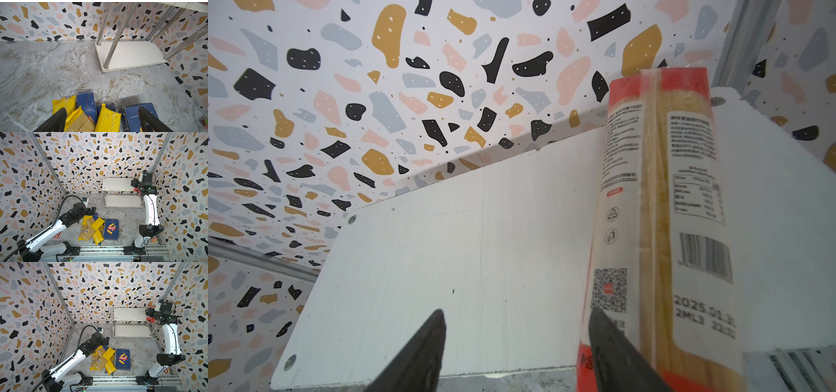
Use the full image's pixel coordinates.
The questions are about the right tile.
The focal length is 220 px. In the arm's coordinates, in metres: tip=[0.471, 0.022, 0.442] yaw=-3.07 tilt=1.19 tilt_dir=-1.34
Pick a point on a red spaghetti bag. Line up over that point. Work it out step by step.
Red spaghetti bag: pixel (656, 220)
Spot straight below the gripper: (557, 347)
Offset right in the image ≈ 0.077 m
Offset up in the image ≈ 0.057 m
Image right, in the arm's axes = (cos(yaw), sin(yaw)) = (cos(-3.07), sin(-3.07)) = (-0.997, -0.072)
Image up, in the arm's axes = (-sin(yaw), cos(yaw)) = (0.072, -0.997)
Move = offset right × image right + offset up × image up = 0.077 × (-0.997, -0.072) + 0.057 × (0.072, -0.997) = (-0.073, -0.062) m
Goal = tip + move = (0.471, 0.022) + (-0.073, -0.062) = (0.398, -0.040) m
Length of the move = √((-0.073)² + (-0.062)²) = 0.096 m
Lined up before moving (within 0.02 m)? 0.096 ≥ 0.02, so no
